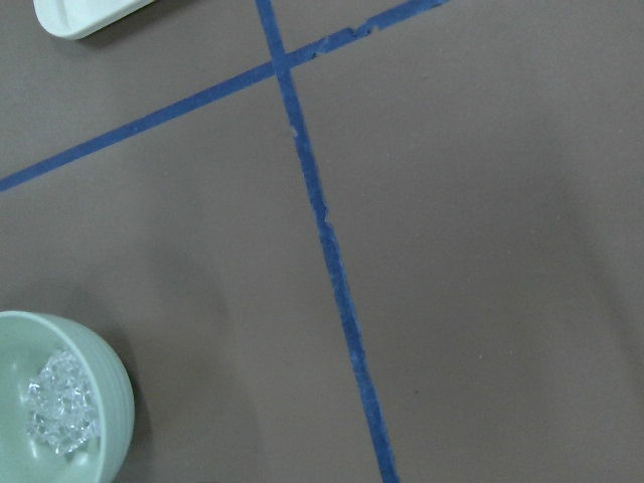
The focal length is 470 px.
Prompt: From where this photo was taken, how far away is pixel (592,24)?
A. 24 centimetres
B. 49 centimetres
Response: A

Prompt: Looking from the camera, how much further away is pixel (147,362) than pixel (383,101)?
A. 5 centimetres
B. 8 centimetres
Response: A

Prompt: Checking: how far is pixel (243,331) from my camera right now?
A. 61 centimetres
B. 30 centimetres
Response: B

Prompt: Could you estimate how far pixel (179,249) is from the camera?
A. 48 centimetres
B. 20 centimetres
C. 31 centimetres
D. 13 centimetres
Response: C

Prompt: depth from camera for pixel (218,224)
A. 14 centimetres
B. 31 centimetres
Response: B

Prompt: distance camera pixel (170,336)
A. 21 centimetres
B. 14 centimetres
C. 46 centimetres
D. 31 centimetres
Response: D

